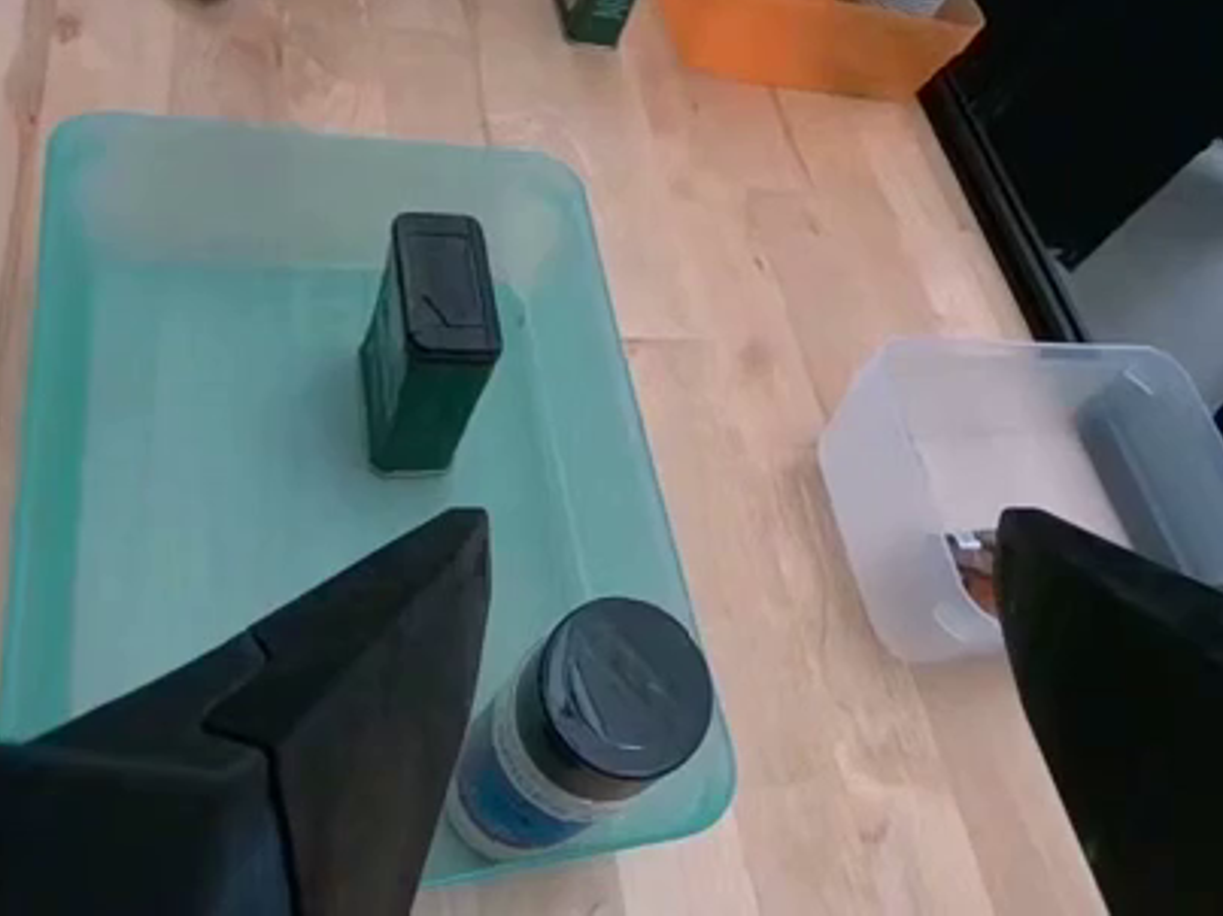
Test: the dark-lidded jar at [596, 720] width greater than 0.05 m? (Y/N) N.
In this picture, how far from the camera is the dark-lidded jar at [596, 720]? 0.225 m.
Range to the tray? 0.334 m.
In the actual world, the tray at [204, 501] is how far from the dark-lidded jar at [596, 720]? 0.181 m.
